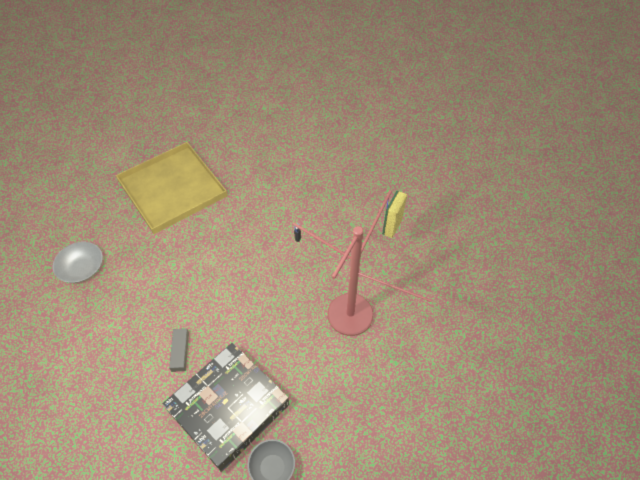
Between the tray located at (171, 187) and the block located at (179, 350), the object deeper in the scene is the tray.
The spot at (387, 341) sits 4.3 feet from the camera.
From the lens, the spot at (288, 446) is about 3.7 feet away.
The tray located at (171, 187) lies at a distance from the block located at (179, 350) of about 1.7 feet.
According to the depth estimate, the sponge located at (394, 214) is 4.1 feet from the camera.
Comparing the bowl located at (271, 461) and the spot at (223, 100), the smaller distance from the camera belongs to the bowl located at (271, 461).
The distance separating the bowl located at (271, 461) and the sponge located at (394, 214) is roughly 1.9 feet.
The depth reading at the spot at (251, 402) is 3.8 feet.
